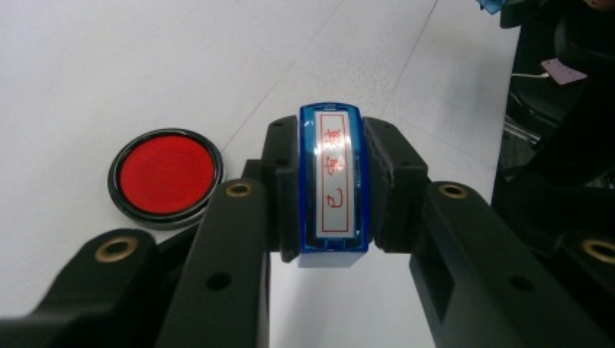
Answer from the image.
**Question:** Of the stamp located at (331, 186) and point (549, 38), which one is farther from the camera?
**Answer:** point (549, 38)

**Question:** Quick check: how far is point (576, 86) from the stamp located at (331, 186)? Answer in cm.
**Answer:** 96.9

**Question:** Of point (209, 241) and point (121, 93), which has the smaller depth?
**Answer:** point (209, 241)

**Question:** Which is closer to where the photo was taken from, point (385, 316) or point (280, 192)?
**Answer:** point (280, 192)

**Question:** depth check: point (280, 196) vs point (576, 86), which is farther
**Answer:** point (576, 86)

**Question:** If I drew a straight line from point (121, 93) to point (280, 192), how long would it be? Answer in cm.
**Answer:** 20.9

